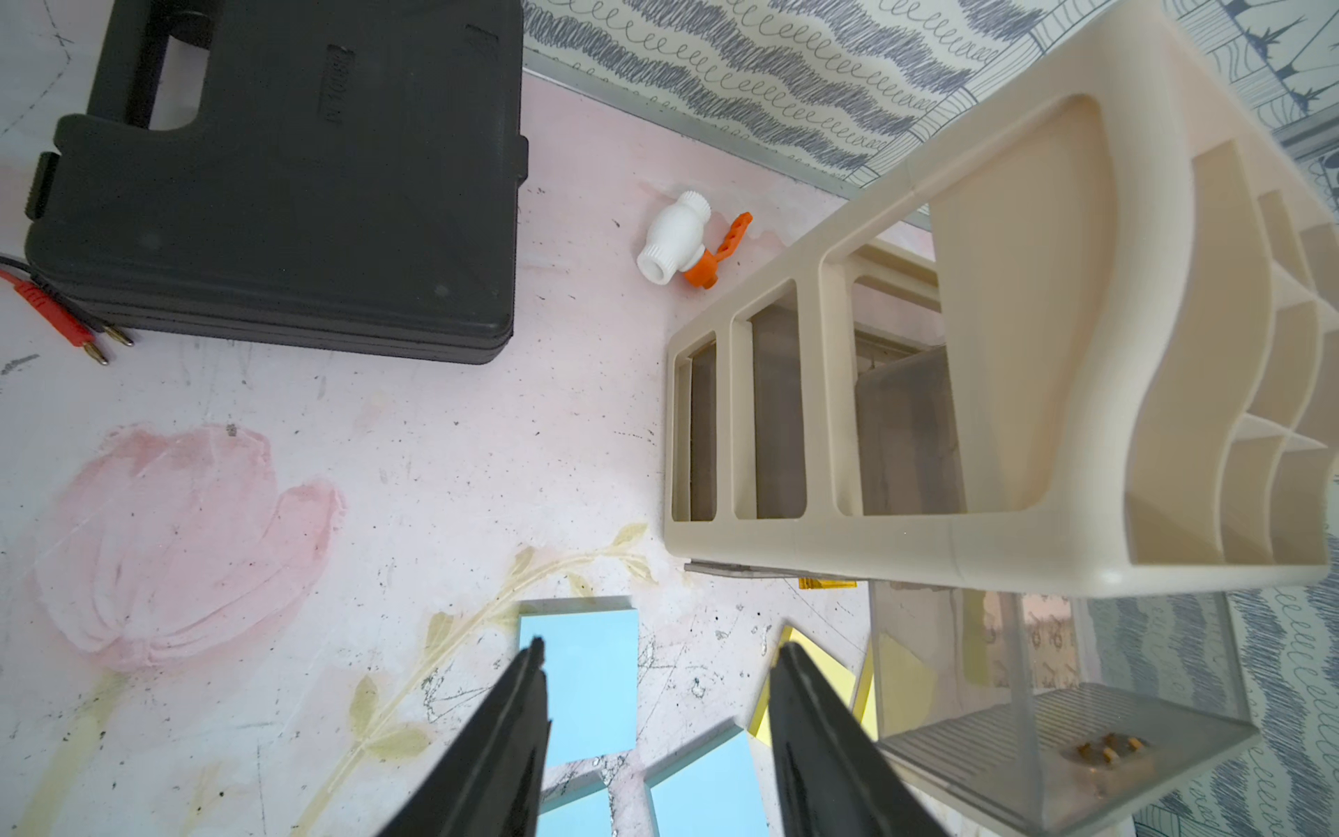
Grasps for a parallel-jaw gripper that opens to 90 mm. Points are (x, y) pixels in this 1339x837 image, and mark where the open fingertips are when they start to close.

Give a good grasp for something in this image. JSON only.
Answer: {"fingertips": [[633, 276], [707, 235]]}

